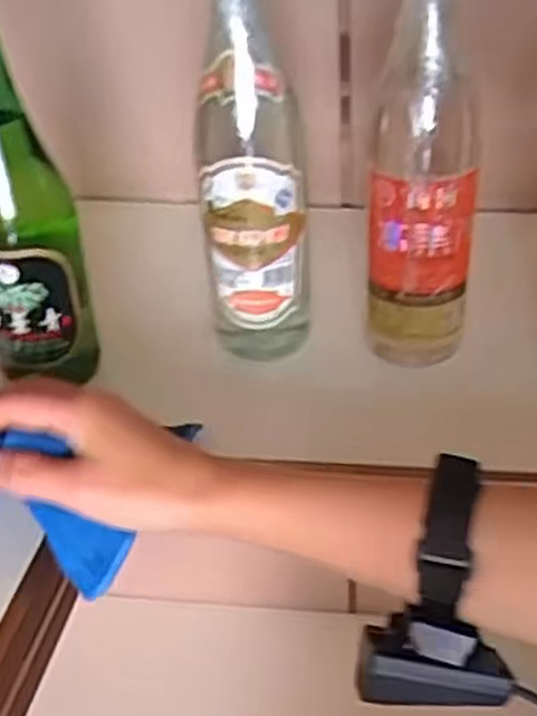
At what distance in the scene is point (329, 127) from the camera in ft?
2.39

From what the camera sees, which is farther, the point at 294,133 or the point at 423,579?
the point at 294,133

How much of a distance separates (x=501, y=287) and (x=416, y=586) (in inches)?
18.43

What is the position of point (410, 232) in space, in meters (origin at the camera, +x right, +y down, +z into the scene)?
(0.085, -0.074, 0.528)

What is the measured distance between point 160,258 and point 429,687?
61.0cm

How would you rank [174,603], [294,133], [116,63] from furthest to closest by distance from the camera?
[116,63] > [174,603] > [294,133]

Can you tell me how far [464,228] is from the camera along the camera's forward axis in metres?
0.53

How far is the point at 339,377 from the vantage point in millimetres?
956

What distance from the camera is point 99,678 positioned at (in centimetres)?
81.7

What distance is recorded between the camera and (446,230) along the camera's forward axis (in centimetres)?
53.1

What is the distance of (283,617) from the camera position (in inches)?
32.23

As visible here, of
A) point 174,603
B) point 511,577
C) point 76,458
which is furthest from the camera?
point 174,603

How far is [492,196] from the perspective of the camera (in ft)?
2.66

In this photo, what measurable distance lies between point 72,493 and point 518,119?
0.52m

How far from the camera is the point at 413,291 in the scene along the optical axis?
0.55m

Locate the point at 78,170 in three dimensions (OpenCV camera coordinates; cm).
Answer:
(-22.9, -22.6, 109.1)

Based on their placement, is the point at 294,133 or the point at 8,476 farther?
the point at 294,133

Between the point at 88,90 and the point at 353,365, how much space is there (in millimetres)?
414

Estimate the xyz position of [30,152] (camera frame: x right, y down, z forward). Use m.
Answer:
(-0.136, -0.118, 0.521)

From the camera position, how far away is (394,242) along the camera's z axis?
0.53 metres

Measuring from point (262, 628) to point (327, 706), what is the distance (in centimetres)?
9.9

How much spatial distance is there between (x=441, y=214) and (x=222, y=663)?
1.646 feet

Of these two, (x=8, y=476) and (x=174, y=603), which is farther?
(x=174, y=603)
